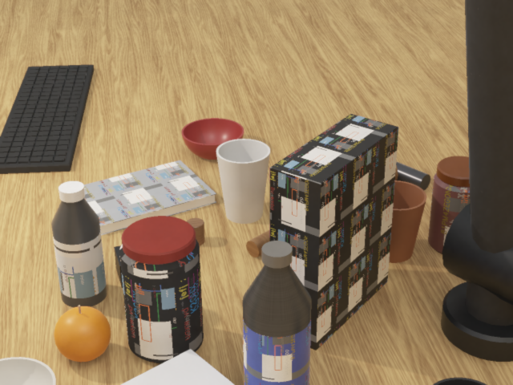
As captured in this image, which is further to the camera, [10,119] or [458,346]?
[10,119]

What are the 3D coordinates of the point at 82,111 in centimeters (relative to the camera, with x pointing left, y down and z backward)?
(31.1, -14.6, -166.9)

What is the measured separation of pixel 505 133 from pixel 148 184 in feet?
2.110

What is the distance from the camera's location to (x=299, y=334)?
3.050 feet

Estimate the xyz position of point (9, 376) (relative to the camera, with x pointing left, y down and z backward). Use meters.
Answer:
(0.275, 0.205, -1.035)

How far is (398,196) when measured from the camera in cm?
127.3

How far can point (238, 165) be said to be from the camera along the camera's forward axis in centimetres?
128.7

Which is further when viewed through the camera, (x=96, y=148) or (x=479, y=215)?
(x=96, y=148)

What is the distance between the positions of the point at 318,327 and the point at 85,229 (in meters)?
0.303

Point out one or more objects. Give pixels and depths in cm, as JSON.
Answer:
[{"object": "book", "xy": [147, 195], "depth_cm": 138.9}, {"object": "box", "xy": [337, 216], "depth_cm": 103.8}]

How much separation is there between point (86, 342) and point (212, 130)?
23.63 inches

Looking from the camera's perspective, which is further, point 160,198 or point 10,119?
point 10,119

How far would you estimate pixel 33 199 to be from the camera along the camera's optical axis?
141.3cm

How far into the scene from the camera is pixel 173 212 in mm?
1369

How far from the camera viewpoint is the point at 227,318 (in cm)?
114.9

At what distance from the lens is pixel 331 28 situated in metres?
2.073

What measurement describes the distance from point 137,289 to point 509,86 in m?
0.448

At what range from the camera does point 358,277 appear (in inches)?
44.61
